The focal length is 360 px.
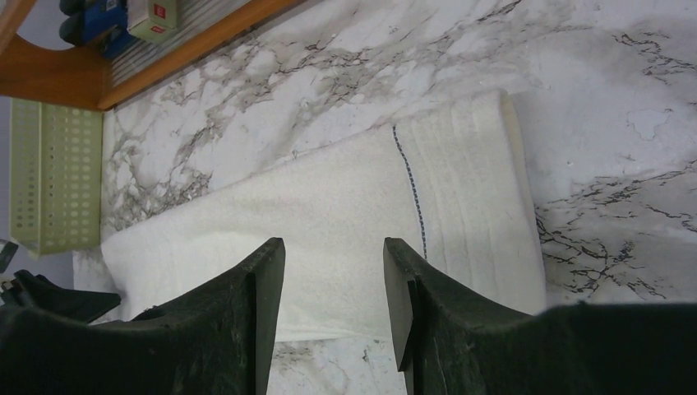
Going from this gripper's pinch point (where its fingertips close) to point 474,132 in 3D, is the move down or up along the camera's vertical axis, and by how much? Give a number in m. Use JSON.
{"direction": "up", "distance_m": 0.059}

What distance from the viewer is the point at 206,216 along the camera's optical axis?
394mm

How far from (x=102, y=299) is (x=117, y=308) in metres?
0.077

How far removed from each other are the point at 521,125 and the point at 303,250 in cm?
19.6

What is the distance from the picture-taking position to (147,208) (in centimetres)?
49.7

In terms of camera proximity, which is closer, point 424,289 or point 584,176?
point 424,289

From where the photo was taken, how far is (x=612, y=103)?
0.589ft

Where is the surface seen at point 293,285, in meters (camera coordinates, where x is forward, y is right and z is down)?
(0.319, -0.052, 0.076)

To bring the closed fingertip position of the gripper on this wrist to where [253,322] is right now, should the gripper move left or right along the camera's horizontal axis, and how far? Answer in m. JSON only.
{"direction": "left", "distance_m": 0.020}

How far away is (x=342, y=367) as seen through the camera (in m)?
0.287

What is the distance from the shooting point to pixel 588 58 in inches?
7.30

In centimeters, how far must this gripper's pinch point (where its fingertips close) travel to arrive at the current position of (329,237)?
14.6

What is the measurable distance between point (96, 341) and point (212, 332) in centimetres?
2.8

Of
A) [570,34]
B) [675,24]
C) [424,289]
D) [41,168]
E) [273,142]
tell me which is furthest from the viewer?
[41,168]

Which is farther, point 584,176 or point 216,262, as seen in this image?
point 216,262

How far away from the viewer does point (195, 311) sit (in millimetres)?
73

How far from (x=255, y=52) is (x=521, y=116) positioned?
263 millimetres

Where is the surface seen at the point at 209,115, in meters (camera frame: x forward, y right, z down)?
(0.402, -0.161, -0.096)

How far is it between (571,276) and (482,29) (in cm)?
15.4

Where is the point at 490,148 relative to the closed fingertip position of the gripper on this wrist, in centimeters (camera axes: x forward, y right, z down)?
(6.1, 8.9, -4.9)

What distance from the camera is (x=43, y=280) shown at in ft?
1.623

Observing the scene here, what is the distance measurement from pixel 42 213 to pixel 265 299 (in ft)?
2.030

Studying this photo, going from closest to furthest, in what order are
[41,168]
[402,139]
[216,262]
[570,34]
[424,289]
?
[424,289] < [570,34] < [402,139] < [216,262] < [41,168]

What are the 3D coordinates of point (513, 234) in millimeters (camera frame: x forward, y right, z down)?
(204, 93, 20)

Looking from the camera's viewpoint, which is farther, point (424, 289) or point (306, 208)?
point (306, 208)

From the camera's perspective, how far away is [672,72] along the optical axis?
0.166 m

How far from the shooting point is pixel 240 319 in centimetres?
8.6
